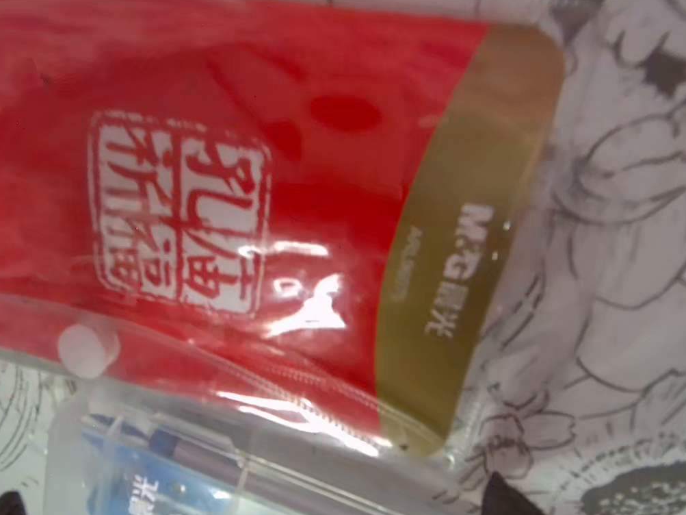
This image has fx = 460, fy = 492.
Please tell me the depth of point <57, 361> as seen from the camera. Approximately 3.9 inches.
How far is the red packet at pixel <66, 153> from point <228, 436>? Approximately 2.9 inches.
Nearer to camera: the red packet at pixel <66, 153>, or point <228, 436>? The red packet at pixel <66, 153>.
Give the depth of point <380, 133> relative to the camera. Approximately 3.2 inches.
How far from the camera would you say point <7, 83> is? Approximately 3.1 inches.
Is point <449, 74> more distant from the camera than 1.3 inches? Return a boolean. True
